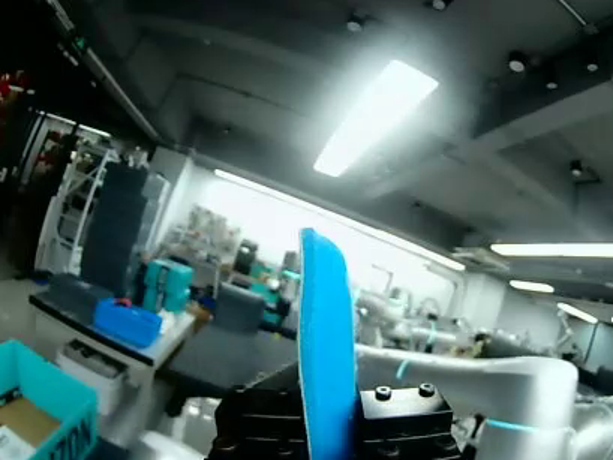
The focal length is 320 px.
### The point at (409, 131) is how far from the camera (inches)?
122.1 in

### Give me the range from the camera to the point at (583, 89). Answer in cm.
119.0 cm

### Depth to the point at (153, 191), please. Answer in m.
1.829 m

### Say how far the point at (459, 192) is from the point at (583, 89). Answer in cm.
280.0 cm

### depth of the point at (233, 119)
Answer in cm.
449.7 cm

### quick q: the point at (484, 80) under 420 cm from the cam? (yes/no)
yes

